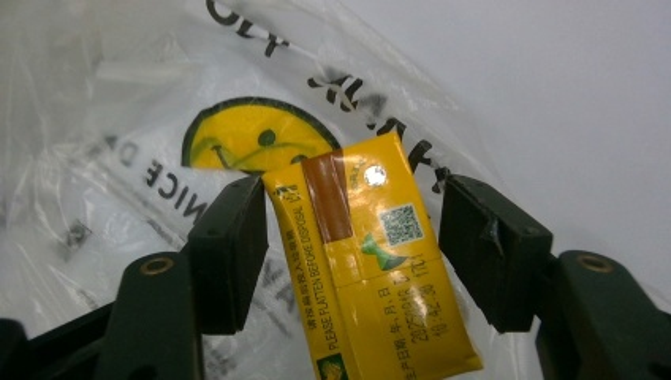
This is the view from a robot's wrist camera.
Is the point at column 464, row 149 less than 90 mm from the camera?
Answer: No.
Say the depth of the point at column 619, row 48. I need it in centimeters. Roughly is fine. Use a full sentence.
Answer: In camera coordinates, the point at column 619, row 48 has a depth of 22 cm.
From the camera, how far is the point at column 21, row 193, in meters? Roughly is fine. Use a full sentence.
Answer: The point at column 21, row 193 sits 0.19 m from the camera.
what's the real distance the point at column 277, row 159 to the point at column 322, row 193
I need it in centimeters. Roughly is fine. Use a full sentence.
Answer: From the point at column 277, row 159 to the point at column 322, row 193 it is 11 cm.
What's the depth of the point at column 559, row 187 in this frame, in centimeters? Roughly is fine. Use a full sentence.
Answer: The camera sees the point at column 559, row 187 at a depth of 20 cm.
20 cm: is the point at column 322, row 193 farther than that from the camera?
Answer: No.
